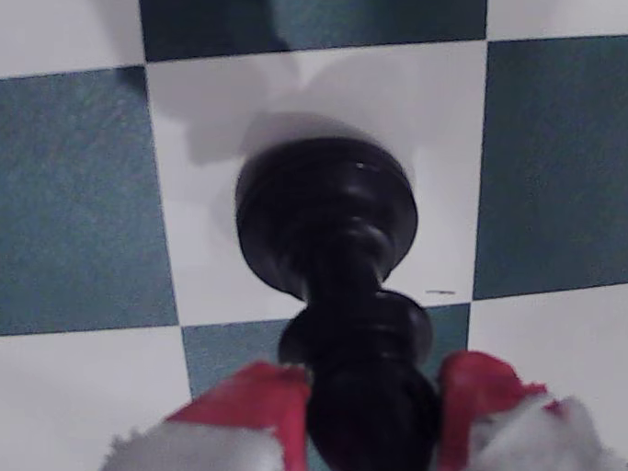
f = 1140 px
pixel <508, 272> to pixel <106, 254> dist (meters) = 0.05
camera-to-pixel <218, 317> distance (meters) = 0.14
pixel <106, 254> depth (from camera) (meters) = 0.13
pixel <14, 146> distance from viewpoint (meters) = 0.12
